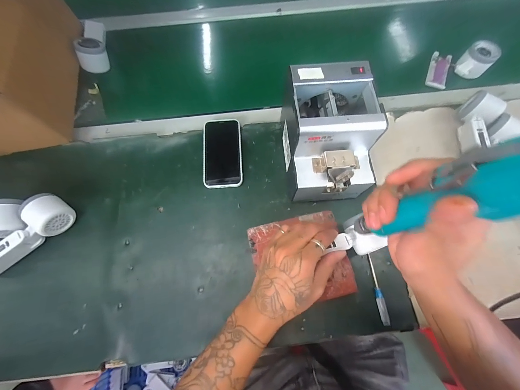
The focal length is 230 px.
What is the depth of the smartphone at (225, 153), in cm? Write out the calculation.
Edges: (220, 120), (223, 187)
True span across the view ≈ 13.4 cm
Span in pixels = √((223 - 220)² + (187 - 120)²) = 67 px
Depth = focal length × true span / span in pixels = 230 × 13.4 / 67 = 46.0 cm
